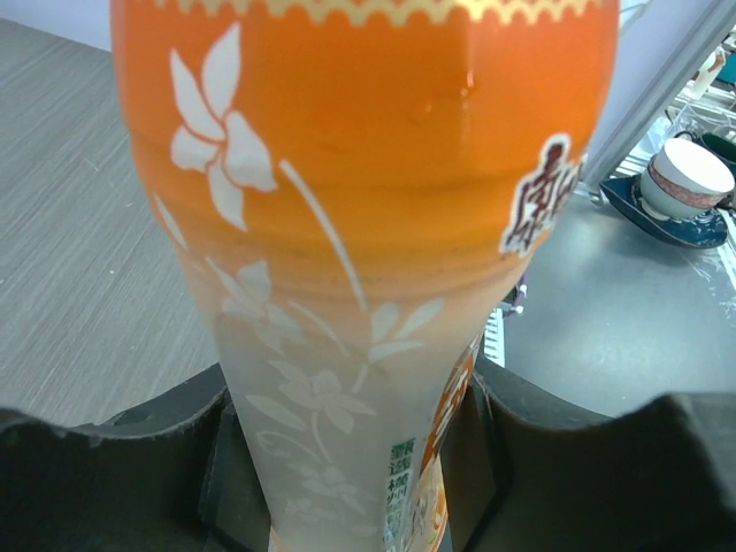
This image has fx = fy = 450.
Is the spot at x=466, y=137 out past 10 centimeters from the camera?
A: No B: Yes
Answer: A
what is distance of the spot at x=121, y=337 to the camera
A: 192.0 centimeters B: 88.7 centimeters C: 41.0 centimeters D: 415.4 centimeters
Answer: C
For this image, determine the depth of the spot at x=446, y=44.
A: 4.1 centimeters B: 2.1 centimeters
Answer: A
Check whether the spot at x=484, y=347 lies at a greater depth than the spot at x=658, y=308.
A: Yes B: No
Answer: B
depth from camera for the spot at x=689, y=266
A: 69.2 centimeters B: 163.1 centimeters C: 106.3 centimeters
Answer: A
For this image, determine the depth of the spot at x=428, y=407.
A: 1.7 centimeters B: 2.8 centimeters C: 4.6 centimeters D: 7.5 centimeters
Answer: D
